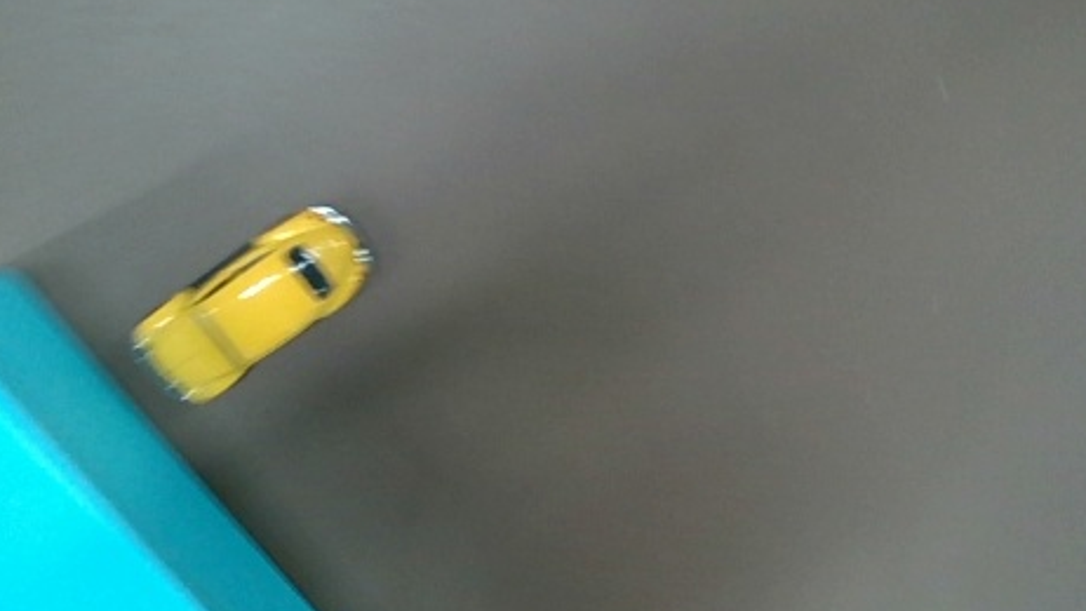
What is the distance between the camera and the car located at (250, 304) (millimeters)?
358
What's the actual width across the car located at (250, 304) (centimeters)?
4.0
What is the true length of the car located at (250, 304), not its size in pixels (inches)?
3.9
